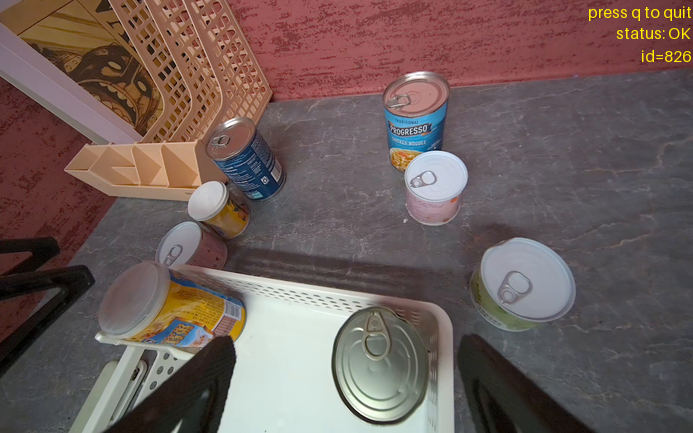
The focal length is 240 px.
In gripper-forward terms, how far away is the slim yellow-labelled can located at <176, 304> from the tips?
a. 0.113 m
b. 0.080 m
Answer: a. 0.113 m
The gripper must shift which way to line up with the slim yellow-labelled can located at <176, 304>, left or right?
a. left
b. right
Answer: a. left
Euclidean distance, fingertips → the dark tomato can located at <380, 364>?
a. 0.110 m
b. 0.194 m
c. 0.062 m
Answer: a. 0.110 m
